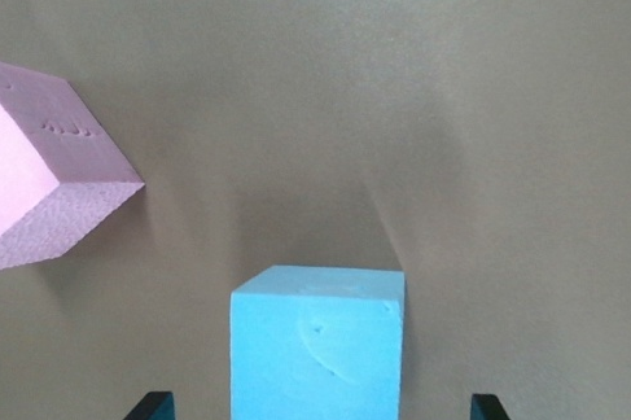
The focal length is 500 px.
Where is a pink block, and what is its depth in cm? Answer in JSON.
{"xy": [31, 174], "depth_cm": 18.2}
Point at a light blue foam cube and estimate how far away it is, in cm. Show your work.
Position in the image: (316, 331)
Opposite edges: (230, 359), (399, 368)
Apparent size = sqrt((399 - 230)**2 + (368 - 359)**2) = 169 px
Actual size ~ 6.0 cm
Distance = focal length * actual size / apparent size = 500 * 6.0 / 169 = 17.8 cm
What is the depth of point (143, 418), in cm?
13.1
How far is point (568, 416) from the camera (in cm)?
22.7
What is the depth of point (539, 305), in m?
0.22
